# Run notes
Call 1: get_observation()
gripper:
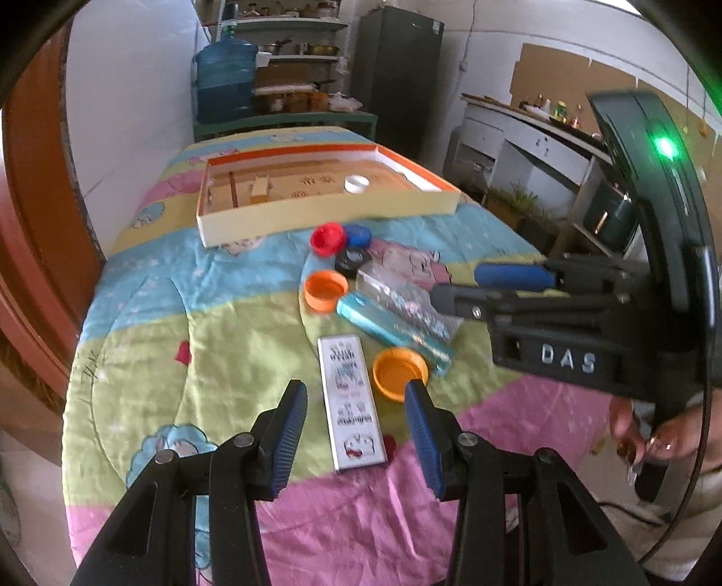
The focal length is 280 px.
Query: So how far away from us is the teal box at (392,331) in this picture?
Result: 0.170 m
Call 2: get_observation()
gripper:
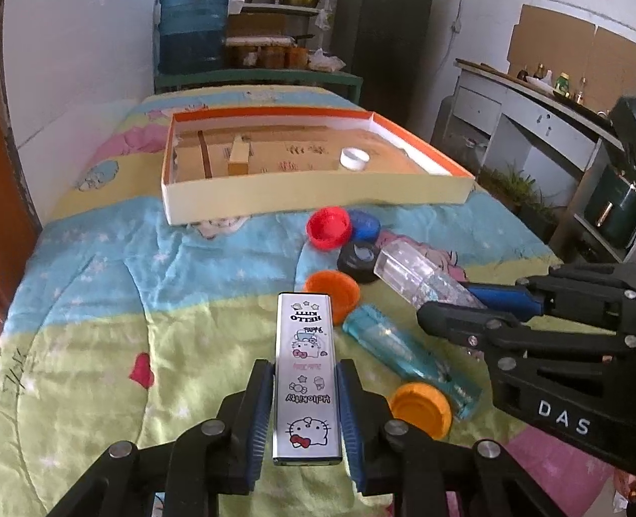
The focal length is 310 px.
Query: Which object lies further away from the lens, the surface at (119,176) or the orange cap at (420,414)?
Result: The surface at (119,176)
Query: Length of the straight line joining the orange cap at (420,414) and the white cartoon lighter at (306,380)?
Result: 0.058 m
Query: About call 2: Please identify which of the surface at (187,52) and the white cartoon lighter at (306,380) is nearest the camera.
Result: The white cartoon lighter at (306,380)
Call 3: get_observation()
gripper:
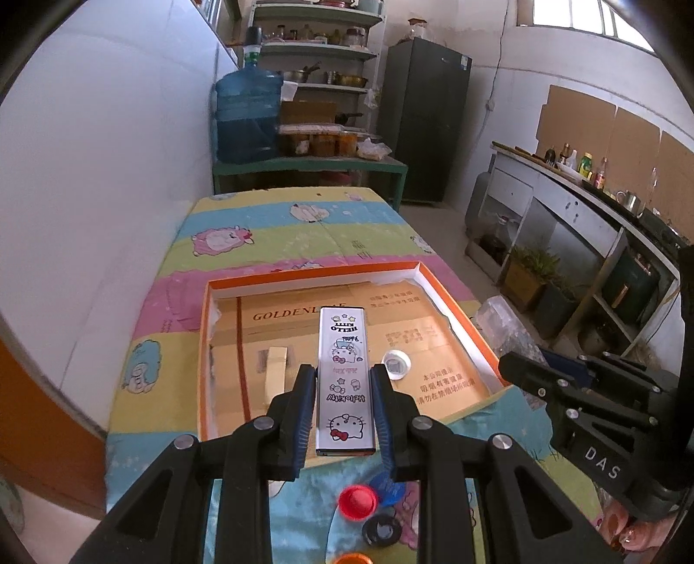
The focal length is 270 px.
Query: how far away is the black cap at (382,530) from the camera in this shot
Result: 0.144 m
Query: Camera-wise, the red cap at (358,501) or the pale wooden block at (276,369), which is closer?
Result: The red cap
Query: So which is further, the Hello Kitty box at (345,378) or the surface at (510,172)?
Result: The surface at (510,172)
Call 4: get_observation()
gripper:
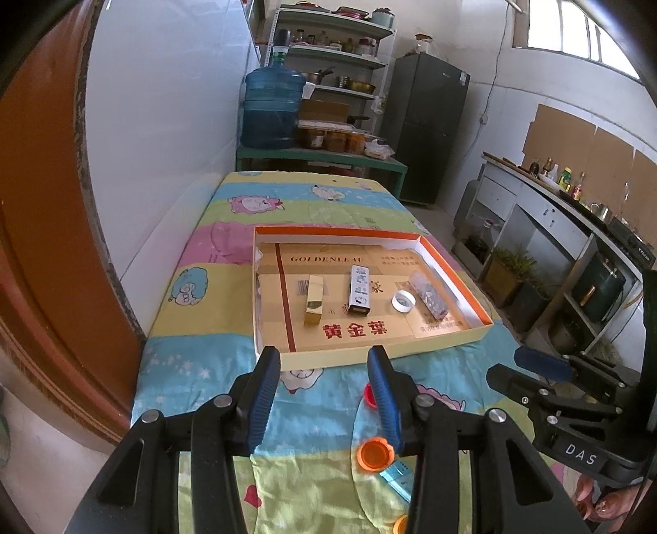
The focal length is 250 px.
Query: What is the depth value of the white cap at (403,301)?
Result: 0.330 m
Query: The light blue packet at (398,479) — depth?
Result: 0.154 m
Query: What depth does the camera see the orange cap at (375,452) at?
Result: 0.178 m
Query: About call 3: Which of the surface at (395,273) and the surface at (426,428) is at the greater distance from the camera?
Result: The surface at (395,273)
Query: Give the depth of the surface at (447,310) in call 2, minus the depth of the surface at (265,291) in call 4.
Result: -0.162 m
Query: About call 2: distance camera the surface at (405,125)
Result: 2.348 m
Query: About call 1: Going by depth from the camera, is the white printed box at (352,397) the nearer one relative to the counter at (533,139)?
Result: Yes
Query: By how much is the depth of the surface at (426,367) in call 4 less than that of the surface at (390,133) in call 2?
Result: 0.160 m
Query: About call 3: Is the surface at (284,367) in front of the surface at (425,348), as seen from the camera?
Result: Yes
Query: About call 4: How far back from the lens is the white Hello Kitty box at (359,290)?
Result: 0.316 m
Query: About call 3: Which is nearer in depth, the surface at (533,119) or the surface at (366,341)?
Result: The surface at (366,341)
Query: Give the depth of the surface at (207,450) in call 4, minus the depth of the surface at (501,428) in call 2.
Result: -0.069 m
